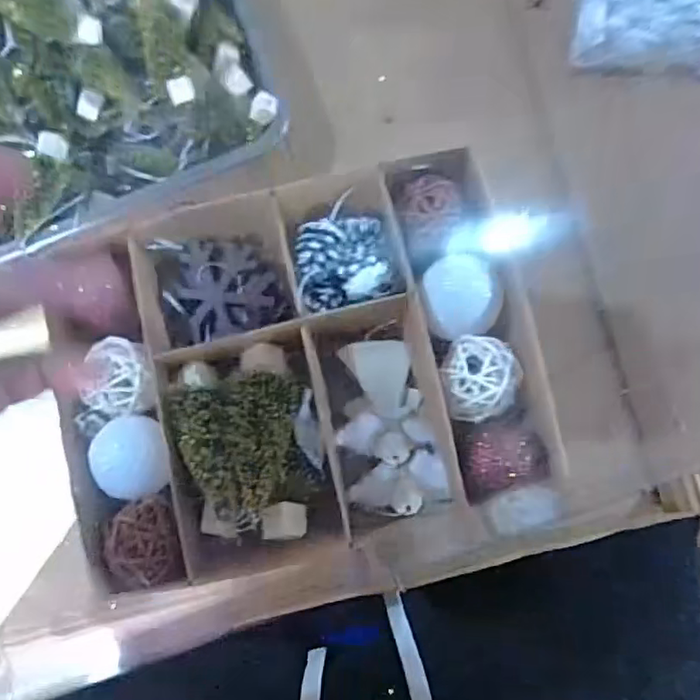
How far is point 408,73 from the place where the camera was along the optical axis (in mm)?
533

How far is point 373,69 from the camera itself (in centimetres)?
53.5

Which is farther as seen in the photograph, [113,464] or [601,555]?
[601,555]

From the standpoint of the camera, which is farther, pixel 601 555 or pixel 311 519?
pixel 601 555

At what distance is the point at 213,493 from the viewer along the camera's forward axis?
0.249m

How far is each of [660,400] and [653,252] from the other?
0.332 ft

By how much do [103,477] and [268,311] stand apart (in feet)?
0.360

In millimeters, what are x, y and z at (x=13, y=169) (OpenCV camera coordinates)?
(-239, -125, 447)

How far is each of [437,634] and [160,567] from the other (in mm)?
293

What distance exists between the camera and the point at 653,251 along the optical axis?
1.454ft

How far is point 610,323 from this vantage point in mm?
460

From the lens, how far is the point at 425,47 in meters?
0.535

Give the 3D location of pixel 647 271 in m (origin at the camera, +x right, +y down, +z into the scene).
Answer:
(0.204, -0.050, 0.445)

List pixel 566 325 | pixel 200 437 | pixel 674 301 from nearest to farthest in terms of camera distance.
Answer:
pixel 200 437 → pixel 674 301 → pixel 566 325

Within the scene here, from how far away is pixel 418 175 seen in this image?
30.2cm

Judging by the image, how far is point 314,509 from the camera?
0.892ft

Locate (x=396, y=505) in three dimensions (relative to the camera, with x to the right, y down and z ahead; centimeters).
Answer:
(2.2, 7.4, 28.3)

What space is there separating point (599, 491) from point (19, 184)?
0.480m

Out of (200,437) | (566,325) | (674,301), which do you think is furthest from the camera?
(566,325)

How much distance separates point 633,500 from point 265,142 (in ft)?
1.231

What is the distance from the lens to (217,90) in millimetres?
473

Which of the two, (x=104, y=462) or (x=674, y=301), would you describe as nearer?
(x=104, y=462)

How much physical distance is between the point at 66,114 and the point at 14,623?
1.263ft
